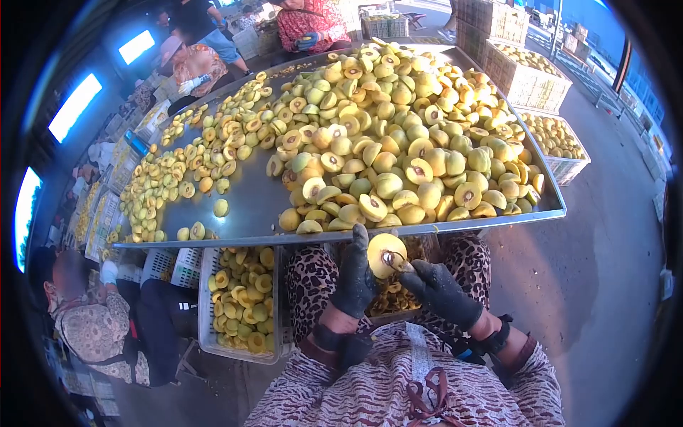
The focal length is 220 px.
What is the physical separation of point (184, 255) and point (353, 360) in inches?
34.83

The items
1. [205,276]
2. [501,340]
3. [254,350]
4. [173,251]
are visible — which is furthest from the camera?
[173,251]

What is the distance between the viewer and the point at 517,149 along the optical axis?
48.1 cm

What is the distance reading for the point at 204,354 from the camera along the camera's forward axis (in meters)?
0.769

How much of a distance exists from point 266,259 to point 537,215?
847 mm

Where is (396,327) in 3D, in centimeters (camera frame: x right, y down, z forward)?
(10.5, 23.6, 43.5)

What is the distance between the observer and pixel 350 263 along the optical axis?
0.329 meters

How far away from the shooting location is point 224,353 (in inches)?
21.08

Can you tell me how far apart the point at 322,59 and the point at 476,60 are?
968mm

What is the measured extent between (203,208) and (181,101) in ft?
4.908

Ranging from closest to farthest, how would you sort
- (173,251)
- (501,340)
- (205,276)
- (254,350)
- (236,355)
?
1. (501,340)
2. (236,355)
3. (254,350)
4. (205,276)
5. (173,251)

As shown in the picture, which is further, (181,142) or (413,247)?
(181,142)

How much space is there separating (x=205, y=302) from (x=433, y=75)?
3.769ft

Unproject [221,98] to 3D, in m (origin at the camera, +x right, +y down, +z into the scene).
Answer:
(-0.797, -0.766, 1.039)

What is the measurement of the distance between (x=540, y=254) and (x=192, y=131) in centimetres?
200.7

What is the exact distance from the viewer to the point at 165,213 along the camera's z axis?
73.0 cm

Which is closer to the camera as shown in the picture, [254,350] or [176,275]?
[254,350]

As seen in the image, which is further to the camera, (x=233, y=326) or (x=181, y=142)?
(x=181, y=142)

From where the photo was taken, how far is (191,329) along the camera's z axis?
80.2 centimetres

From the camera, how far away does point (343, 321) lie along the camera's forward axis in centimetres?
31.8

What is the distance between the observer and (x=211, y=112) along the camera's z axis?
3.377ft

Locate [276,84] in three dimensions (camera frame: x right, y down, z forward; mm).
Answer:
(-391, -738, 970)

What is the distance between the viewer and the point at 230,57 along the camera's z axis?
1.458 metres
